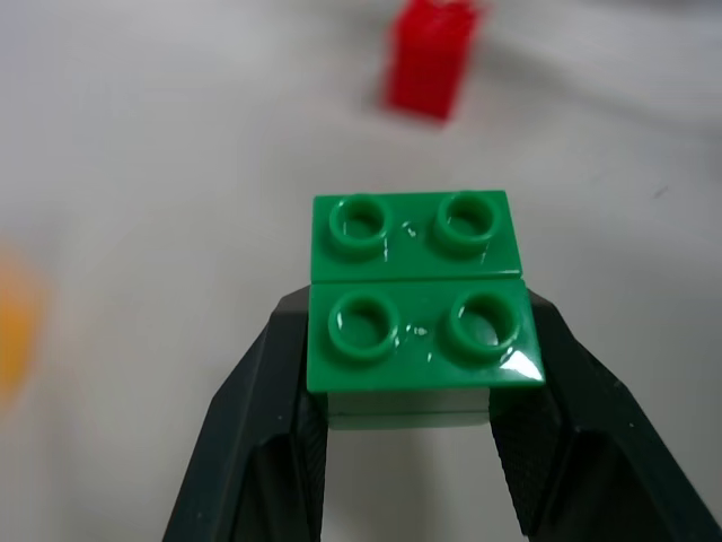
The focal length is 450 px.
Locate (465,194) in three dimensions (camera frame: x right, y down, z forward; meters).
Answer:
(0.018, -0.014, 0.078)

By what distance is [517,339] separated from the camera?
6.8 centimetres

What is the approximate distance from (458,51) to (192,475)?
0.528ft

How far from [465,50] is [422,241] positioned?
12.0 centimetres

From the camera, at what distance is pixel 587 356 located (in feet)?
0.227

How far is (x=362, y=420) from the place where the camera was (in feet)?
0.254

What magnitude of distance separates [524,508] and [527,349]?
0.027m

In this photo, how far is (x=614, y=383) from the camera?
6.4 cm

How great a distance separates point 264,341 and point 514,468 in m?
0.047

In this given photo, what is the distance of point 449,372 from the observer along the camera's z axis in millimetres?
66

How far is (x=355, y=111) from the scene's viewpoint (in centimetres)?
19.8

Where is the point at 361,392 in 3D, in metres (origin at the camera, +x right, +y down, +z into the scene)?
(0.000, 0.018, 0.066)

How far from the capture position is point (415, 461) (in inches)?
3.43

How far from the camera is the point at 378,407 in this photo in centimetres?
7.1

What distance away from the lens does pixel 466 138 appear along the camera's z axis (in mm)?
190

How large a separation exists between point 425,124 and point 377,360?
151 mm

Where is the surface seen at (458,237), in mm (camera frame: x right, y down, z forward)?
(16, -6, 73)

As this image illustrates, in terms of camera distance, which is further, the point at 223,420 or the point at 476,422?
the point at 476,422

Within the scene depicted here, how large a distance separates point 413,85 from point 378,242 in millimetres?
123

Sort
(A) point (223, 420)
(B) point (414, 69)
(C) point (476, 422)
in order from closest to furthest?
1. (A) point (223, 420)
2. (C) point (476, 422)
3. (B) point (414, 69)

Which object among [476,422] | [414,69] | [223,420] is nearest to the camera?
[223,420]

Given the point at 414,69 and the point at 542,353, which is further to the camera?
the point at 414,69
